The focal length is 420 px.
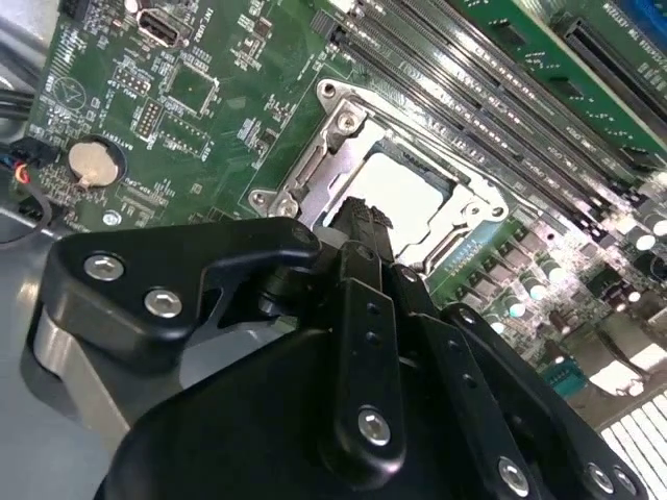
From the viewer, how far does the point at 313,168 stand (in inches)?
6.80

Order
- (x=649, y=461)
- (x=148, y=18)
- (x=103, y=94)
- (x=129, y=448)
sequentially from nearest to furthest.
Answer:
(x=129, y=448) → (x=148, y=18) → (x=103, y=94) → (x=649, y=461)

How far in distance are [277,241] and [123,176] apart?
0.11m

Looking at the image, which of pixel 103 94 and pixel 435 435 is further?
pixel 103 94

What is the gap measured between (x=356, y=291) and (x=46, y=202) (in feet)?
0.49

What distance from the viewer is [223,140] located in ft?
0.57

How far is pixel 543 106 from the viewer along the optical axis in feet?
0.54

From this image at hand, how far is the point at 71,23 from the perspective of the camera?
0.15 meters

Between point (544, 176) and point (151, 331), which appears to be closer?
point (151, 331)

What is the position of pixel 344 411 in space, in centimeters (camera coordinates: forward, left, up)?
(6.3, -0.2, -2.5)

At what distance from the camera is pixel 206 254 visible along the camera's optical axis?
87 millimetres

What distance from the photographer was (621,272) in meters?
0.21

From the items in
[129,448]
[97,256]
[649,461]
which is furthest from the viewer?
[649,461]

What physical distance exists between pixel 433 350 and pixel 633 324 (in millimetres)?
179

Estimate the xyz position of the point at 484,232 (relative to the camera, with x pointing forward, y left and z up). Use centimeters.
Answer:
(19.6, -7.2, 0.7)

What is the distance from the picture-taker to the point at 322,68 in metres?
0.16

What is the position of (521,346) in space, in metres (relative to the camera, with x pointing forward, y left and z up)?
(0.233, -0.108, -0.056)

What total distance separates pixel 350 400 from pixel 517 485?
0.03m

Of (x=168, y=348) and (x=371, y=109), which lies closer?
(x=168, y=348)

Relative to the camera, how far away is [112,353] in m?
0.07

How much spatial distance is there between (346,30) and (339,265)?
0.298 ft

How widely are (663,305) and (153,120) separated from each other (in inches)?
9.97

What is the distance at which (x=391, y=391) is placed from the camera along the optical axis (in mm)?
71
